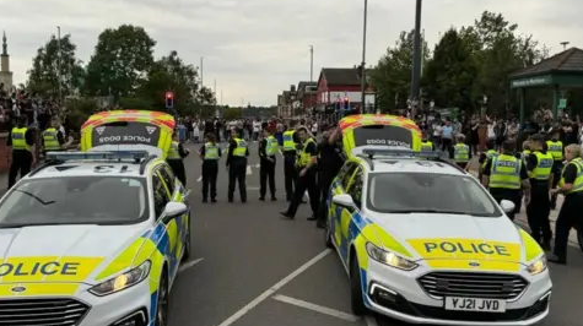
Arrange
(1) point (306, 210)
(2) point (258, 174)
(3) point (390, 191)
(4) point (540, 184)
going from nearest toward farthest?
(3) point (390, 191) → (4) point (540, 184) → (1) point (306, 210) → (2) point (258, 174)

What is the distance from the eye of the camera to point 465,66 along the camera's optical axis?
197 ft

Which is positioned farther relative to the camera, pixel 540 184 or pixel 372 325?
pixel 540 184

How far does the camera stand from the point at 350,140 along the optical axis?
13.7 meters

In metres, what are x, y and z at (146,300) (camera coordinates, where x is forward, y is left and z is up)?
(5.11, 1.12, -1.07)

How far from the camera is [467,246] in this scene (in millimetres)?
5937

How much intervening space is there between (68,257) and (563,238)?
21.8 ft

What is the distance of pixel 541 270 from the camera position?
586 cm

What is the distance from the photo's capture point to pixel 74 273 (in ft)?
16.0

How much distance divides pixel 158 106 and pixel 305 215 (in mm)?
53516

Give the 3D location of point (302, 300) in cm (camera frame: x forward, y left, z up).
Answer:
(695, -12, -145)

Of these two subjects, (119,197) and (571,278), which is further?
(571,278)

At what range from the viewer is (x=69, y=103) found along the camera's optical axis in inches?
2013

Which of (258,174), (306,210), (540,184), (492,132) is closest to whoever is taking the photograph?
(540,184)

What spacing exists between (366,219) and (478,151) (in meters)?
23.0

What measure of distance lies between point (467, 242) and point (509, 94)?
4389 centimetres

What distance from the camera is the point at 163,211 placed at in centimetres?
645

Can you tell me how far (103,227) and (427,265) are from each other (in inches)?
112

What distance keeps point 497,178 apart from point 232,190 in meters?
6.88

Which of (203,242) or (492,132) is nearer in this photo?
(203,242)

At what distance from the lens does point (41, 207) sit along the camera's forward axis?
630 cm

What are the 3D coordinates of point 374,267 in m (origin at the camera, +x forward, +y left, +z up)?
(5.94, -0.75, -0.94)

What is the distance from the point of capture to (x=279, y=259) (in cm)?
903
